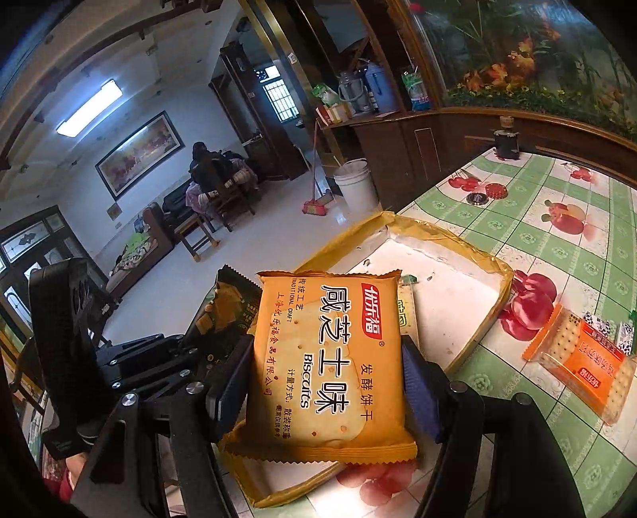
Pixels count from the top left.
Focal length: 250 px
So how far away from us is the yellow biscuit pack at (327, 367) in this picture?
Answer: Looks like 9.8 centimetres.
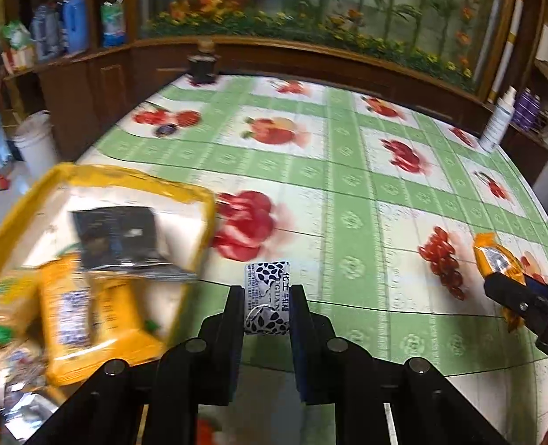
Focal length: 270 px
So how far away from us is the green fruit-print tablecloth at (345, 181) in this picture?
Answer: Looks like 30.8 centimetres.
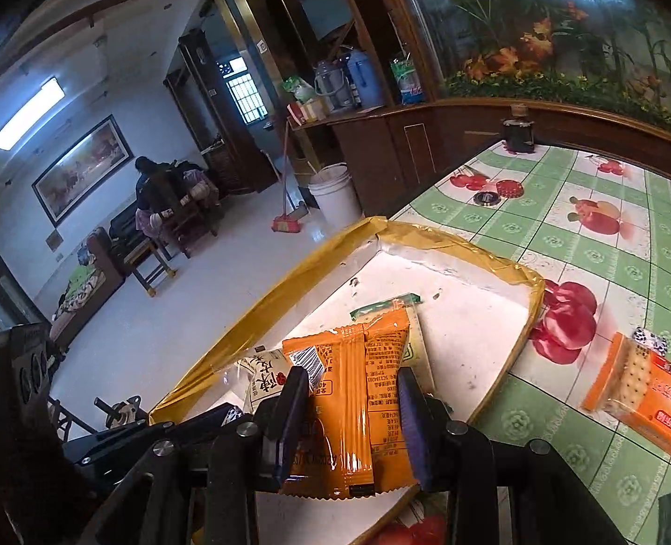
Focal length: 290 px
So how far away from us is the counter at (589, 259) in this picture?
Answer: Looks like 19.5 centimetres.
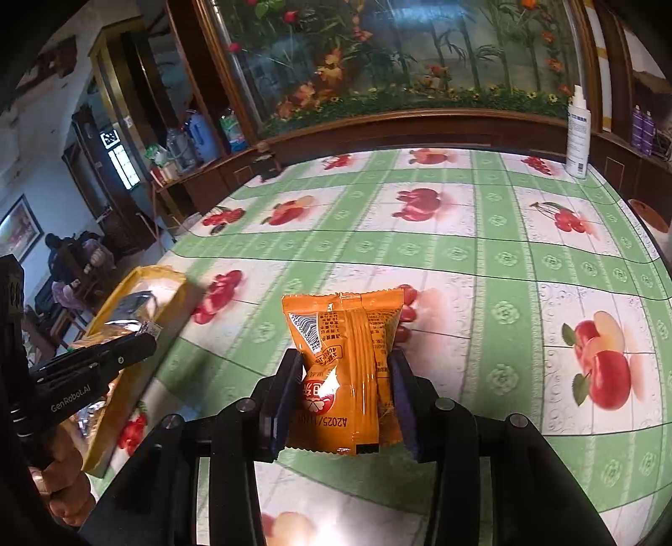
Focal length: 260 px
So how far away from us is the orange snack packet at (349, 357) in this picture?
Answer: Looks like 10.4 centimetres.
